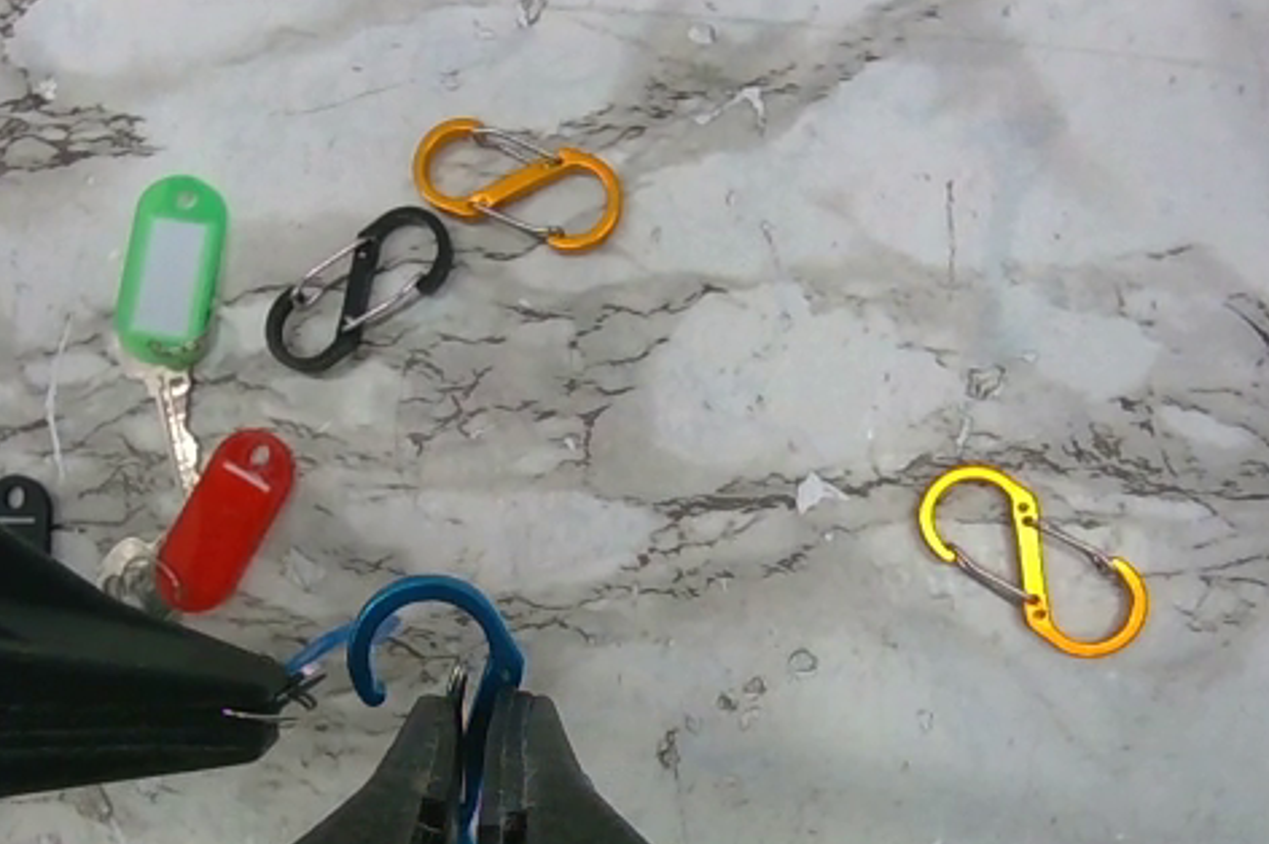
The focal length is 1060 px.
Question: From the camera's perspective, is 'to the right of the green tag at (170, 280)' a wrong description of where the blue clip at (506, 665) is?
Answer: No

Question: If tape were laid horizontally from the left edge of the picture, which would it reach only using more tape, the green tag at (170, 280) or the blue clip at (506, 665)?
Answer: The blue clip

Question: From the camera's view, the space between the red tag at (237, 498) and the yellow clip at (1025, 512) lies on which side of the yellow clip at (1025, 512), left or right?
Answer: Left

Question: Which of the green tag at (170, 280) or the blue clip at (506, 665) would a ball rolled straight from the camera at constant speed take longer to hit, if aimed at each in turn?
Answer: The green tag

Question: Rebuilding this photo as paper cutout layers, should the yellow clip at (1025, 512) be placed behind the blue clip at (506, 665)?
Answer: Yes

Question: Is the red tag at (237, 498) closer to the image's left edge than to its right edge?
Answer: Yes

